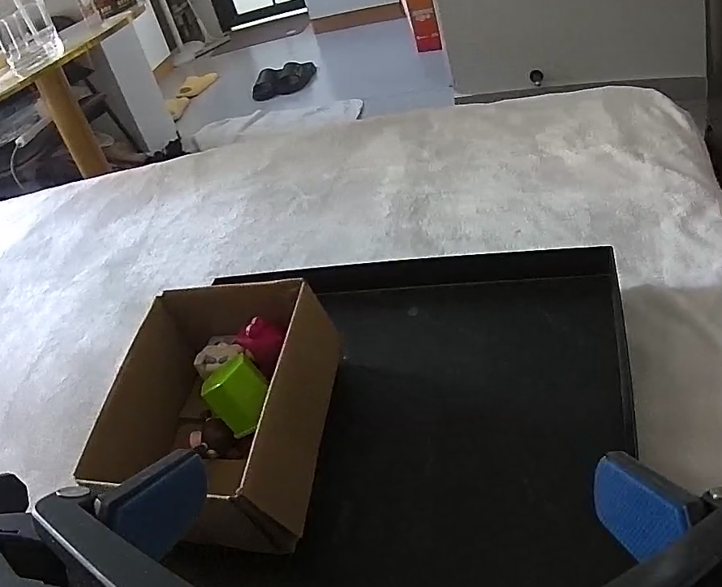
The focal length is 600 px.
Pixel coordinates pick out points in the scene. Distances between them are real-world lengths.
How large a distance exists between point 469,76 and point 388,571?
1.68m

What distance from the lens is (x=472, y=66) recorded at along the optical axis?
1758mm

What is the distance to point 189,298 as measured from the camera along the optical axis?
527 millimetres

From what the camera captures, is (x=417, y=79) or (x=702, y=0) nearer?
(x=702, y=0)

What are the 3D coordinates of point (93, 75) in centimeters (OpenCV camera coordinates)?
(-92.7, -75.0, 184.5)

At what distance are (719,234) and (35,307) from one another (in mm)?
894

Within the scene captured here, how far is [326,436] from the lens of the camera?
49.6cm

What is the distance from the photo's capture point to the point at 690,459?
0.38 meters

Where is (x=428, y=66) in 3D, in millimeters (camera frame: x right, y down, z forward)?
(257, -893, 2248)

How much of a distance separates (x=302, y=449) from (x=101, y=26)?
112.2 cm

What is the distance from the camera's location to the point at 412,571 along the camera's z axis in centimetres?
38.7

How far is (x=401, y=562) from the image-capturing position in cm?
39.4

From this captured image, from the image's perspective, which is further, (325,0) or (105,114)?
(325,0)

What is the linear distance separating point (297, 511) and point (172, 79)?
3072 millimetres

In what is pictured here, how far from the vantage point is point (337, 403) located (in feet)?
1.70

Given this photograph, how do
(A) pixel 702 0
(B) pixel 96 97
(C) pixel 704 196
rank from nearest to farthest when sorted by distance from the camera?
(C) pixel 704 196 → (A) pixel 702 0 → (B) pixel 96 97

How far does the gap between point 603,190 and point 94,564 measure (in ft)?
2.19

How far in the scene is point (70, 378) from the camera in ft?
2.13

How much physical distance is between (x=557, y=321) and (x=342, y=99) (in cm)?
187.2

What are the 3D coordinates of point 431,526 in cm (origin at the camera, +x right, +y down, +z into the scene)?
(5.0, 16.7, 40.9)

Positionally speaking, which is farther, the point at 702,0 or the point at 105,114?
the point at 105,114

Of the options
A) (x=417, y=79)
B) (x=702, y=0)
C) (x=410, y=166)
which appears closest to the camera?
(x=410, y=166)

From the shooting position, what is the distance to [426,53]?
7.735ft
